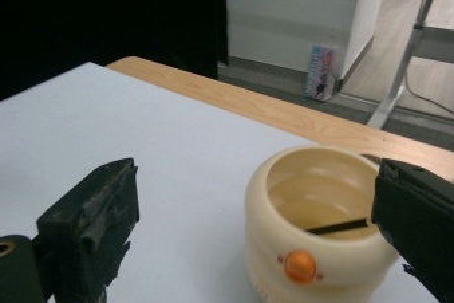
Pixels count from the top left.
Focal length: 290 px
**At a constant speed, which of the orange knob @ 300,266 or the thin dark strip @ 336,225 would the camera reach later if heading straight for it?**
The thin dark strip

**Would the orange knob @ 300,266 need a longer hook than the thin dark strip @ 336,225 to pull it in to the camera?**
No

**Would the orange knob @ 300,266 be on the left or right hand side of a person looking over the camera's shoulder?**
Right

